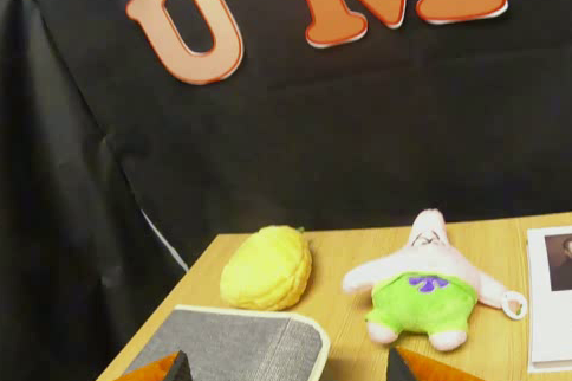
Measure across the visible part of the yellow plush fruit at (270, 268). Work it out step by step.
True size ≈ 15.2 cm
Endpoints: (223, 268), (312, 268)
Size in the image = 312 - 223 = 89 px
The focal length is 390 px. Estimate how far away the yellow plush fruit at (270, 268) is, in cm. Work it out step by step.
Distance from the camera = focal length * true size / size in the image = 390 * 15.2 / 89 = 66.6 cm
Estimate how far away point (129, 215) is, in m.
1.134
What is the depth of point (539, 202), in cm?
66.9
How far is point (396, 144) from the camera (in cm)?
74.9
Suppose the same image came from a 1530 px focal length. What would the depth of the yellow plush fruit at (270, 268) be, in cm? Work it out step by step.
Distance from the camera = focal length * true size / size in the image = 1530 * 15.2 / 89 = 261.3 cm
